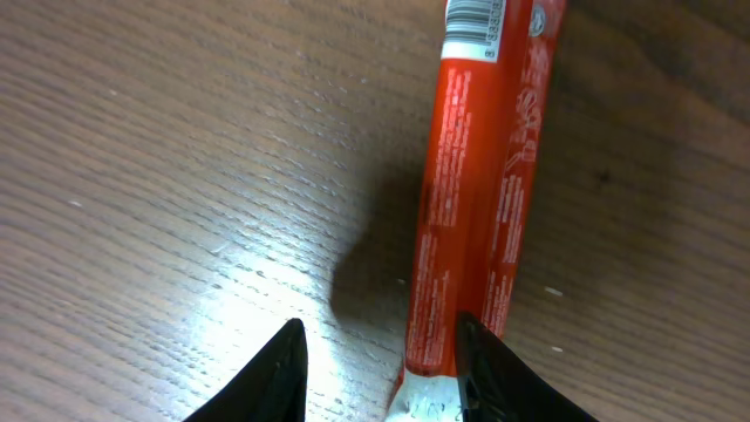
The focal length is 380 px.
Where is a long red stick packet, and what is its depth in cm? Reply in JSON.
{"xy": [500, 31], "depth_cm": 9.3}
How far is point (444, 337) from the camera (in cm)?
10.0
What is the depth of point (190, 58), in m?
0.108
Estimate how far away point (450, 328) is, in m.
0.100
